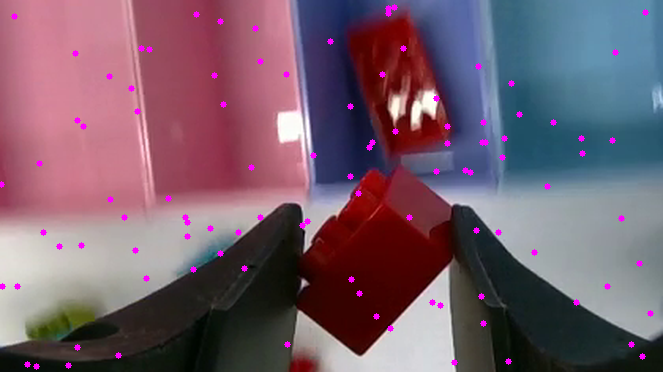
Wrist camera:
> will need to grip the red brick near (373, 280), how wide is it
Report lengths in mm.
25
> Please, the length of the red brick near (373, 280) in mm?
39
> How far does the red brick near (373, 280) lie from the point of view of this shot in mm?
131
